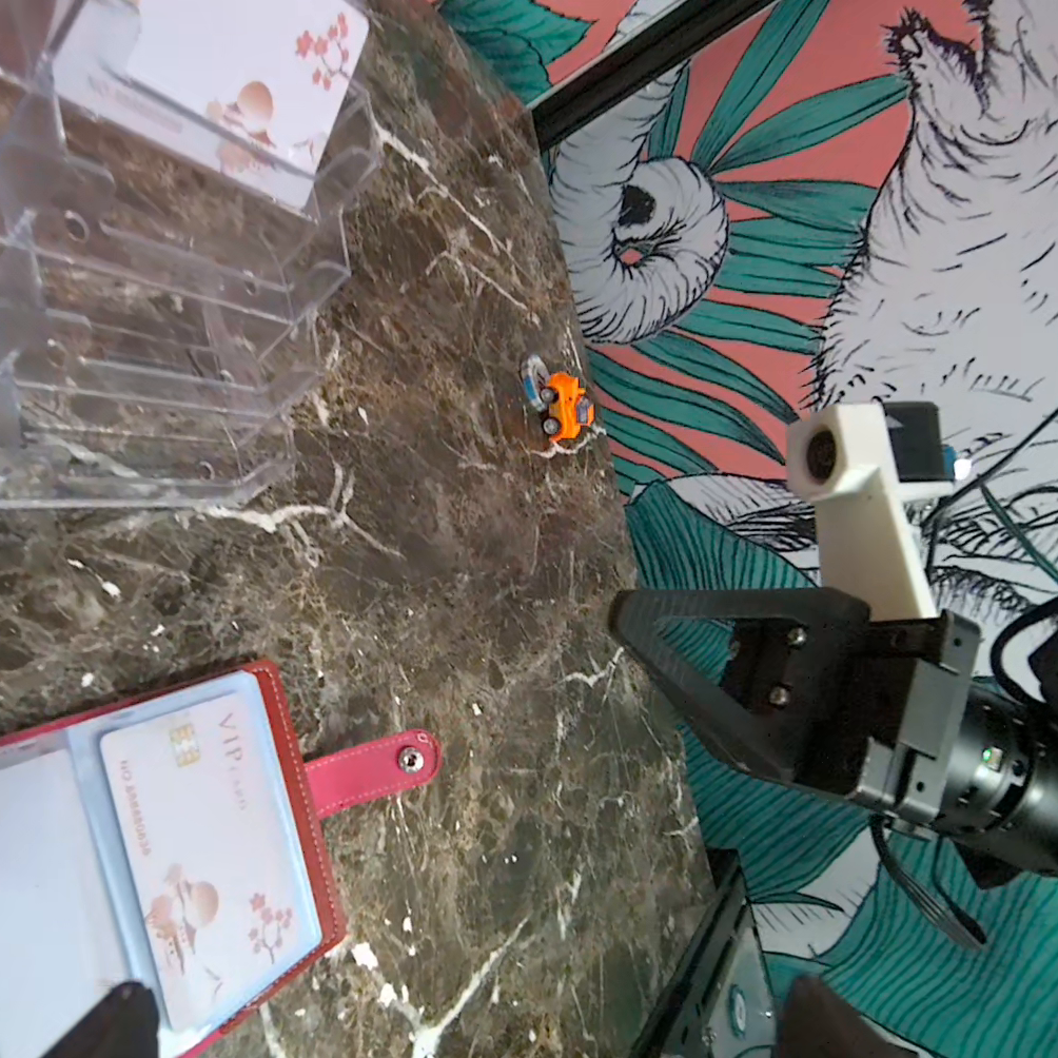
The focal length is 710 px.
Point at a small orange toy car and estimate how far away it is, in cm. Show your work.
Position in the image: (555, 392)
Endpoints: (536, 356), (579, 437)
Size in pixels = √((579 − 536)² + (437 − 356)²) = 92 px
Real size ≈ 6.9 cm
Distance from the camera = focal length × real size ÷ size in pixels = 710 × 6.9 ÷ 92 = 53.2 cm
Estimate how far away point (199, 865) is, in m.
0.225
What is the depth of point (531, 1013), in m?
0.376
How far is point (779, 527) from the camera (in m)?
0.671
